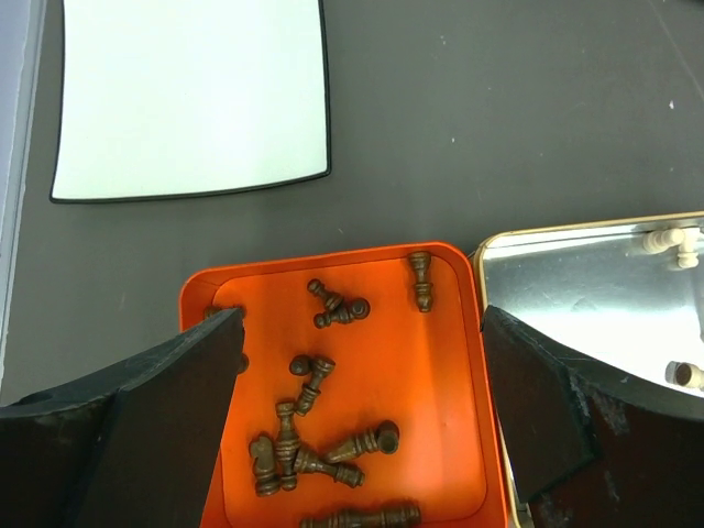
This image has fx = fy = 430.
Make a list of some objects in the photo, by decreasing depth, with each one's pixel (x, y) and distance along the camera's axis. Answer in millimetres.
1. white board: [169, 98], 339 mm
2. orange plastic tray: [417, 362], 306 mm
3. silver metal tray: [595, 290], 305 mm
4. brown wooden chess piece: [331, 300], 303 mm
5. brown wooden chess piece: [420, 261], 302 mm
6. brown wooden chess piece: [321, 366], 296 mm
7. brown wooden chess piece: [358, 309], 294 mm
8. brown wooden chess piece: [300, 365], 289 mm
9. brown wooden chess piece: [287, 443], 289 mm
10. brown wooden chess piece: [306, 461], 287 mm
11. brown wooden chess piece: [267, 482], 287 mm
12. brown wooden chess piece: [384, 439], 271 mm

